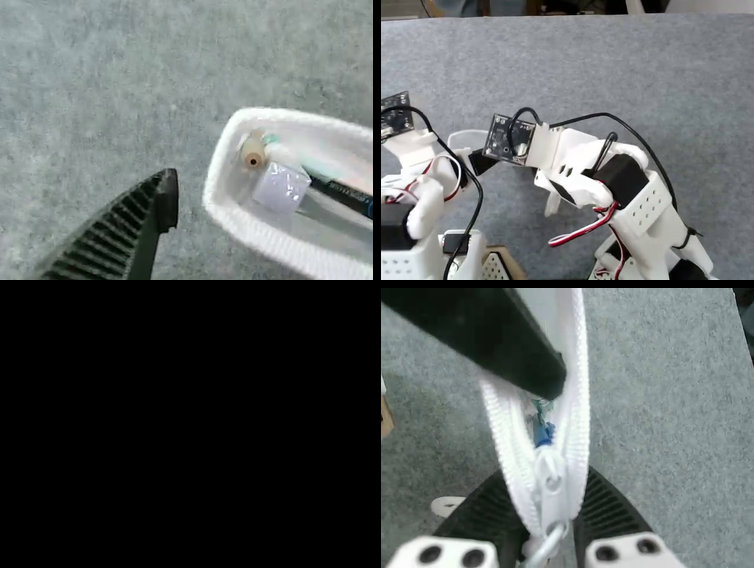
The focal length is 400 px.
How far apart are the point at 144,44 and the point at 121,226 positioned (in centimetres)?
22.0

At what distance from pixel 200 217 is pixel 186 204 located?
14mm

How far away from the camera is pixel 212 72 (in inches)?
12.19

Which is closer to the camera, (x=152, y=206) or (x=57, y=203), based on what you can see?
(x=152, y=206)

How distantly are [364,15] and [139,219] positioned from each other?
312 millimetres

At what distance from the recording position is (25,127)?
0.925 ft

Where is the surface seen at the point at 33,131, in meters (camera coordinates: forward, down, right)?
(0.283, -0.006, -0.108)

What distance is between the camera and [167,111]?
11.82 inches

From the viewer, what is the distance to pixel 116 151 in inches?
11.43

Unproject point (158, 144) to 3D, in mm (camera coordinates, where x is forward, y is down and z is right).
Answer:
(296, 3, -21)

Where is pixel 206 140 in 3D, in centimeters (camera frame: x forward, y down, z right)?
(30.2, 0.0, 1.5)

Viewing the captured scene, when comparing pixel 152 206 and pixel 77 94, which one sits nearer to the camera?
pixel 152 206

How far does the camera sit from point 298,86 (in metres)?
0.320

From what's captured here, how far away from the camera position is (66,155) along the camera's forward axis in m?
0.284

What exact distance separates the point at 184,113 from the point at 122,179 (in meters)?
0.067

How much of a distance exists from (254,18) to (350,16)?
8.8 centimetres

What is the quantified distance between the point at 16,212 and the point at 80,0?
0.526 feet

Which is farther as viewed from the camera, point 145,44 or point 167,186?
point 145,44

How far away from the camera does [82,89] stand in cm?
29.2

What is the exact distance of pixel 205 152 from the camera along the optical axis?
0.301 metres

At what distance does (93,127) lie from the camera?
0.951 ft
